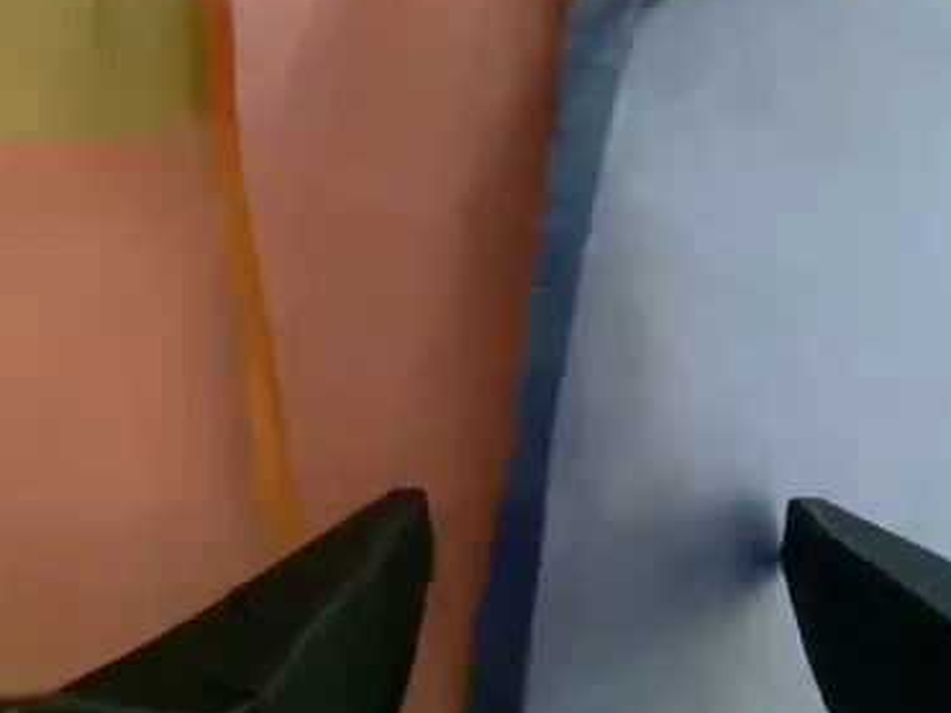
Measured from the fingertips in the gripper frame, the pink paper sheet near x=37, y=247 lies 7 centimetres to the left, 4 centimetres up and 0 centimetres forward.
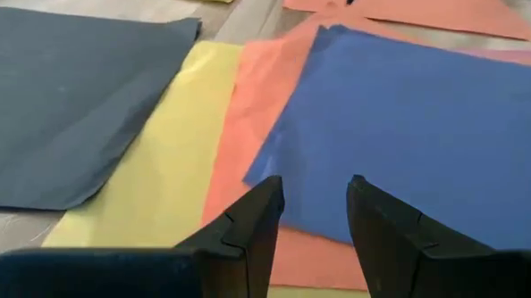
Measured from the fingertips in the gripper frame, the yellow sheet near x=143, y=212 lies 9 centimetres to the left, 4 centimetres down and 4 centimetres forward.
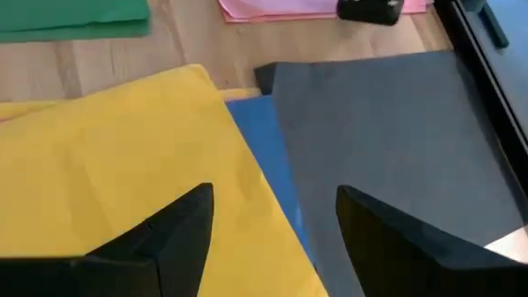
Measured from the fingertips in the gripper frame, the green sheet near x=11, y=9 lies 20 centimetres to the left, 7 centimetres up and 16 centimetres forward.
